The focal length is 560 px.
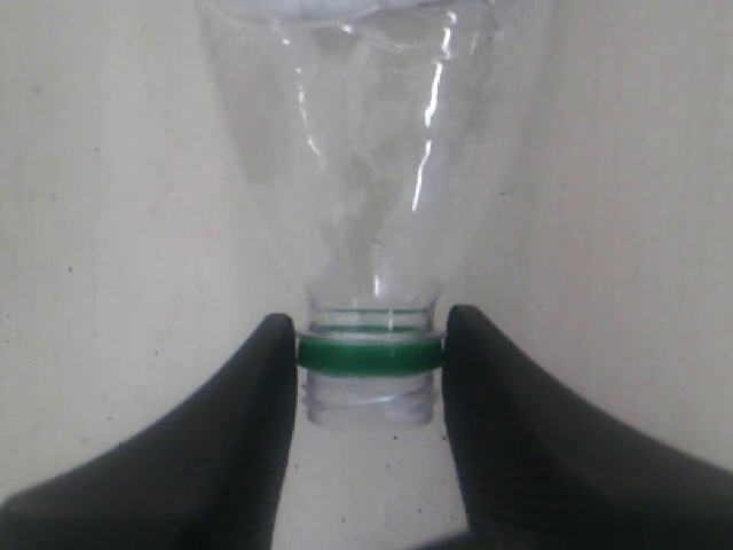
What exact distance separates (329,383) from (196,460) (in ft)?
0.15

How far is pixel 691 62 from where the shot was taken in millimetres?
135

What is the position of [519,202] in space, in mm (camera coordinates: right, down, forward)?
(40, -12, 147)

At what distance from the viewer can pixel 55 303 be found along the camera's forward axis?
0.629ft

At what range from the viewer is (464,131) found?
15.2cm

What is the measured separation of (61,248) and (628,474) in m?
0.18

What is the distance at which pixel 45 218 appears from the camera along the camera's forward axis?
194 millimetres

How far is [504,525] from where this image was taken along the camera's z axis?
0.296 feet

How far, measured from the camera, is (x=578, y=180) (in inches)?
5.61

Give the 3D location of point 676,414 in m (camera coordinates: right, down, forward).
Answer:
(0.074, 0.039, 0.135)

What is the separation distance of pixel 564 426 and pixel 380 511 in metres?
0.10

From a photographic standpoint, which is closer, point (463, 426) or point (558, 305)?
point (463, 426)

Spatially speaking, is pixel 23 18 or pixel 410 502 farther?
pixel 23 18

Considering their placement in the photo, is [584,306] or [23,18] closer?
[584,306]

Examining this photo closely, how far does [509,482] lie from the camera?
0.09 metres

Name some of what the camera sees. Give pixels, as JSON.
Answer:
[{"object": "green ring", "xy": [369, 354]}]

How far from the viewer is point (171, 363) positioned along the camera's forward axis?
0.18 metres

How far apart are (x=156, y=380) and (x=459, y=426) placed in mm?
105
